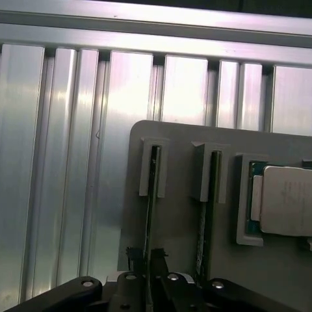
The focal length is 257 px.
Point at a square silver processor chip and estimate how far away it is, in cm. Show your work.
Pixel: (291, 201)
Edges: (289, 235), (294, 168)
Span in pixels = sqrt((294 - 289)**2 + (235 - 168)**2) = 67 px
Real span ~ 4.2 cm
Depth = focal length * real span / span in pixels = 257 * 4.2 / 67 = 16.1 cm
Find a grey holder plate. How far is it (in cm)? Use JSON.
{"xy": [177, 261], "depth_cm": 17.0}
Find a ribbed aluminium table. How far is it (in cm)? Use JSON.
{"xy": [22, 163], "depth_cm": 18.3}
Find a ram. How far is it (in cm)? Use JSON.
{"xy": [151, 188], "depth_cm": 15.2}
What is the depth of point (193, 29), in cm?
18.6
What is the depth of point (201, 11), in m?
0.187
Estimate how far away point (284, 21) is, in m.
0.186
